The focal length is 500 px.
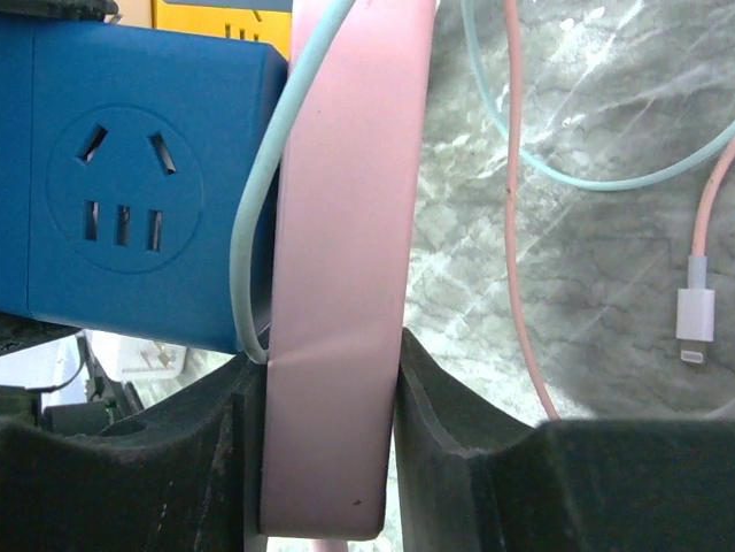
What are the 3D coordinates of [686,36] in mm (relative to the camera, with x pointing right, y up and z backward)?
(96, 72, -149)

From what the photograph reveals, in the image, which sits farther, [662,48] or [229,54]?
[662,48]

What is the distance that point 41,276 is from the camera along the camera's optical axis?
0.316 feet

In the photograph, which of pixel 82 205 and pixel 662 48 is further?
pixel 662 48

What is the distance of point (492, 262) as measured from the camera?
194 millimetres

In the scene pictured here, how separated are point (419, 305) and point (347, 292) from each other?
4.86 inches

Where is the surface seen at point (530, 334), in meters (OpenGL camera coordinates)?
(0.059, -0.021, -0.181)

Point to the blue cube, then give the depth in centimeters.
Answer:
(116, 184), 9.2 centimeters

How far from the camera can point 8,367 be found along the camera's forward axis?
2.210 feet

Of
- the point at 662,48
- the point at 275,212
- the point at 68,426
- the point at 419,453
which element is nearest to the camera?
the point at 419,453

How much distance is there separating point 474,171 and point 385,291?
11.9 cm

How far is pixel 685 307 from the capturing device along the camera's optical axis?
142 millimetres

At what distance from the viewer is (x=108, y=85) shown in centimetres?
8.8

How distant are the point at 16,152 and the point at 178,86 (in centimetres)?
3.4

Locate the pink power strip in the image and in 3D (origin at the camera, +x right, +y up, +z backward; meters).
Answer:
[339, 230], at (-0.006, 0.009, -0.098)

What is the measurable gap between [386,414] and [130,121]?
0.075 meters

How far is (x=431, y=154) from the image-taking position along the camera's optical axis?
220mm

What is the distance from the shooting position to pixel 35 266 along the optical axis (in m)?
0.096

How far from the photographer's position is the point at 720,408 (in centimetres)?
13.7
